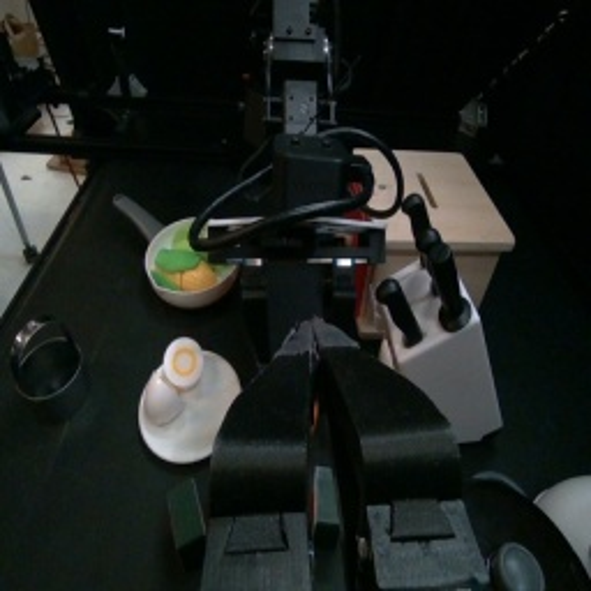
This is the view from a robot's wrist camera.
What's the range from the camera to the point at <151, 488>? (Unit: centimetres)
36.6 cm
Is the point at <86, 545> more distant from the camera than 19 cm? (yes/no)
yes
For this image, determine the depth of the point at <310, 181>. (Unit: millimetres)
234 mm
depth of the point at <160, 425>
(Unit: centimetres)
39.6 cm
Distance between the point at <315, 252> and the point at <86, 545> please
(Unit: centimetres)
29.4 cm
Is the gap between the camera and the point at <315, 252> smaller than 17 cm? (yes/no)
no
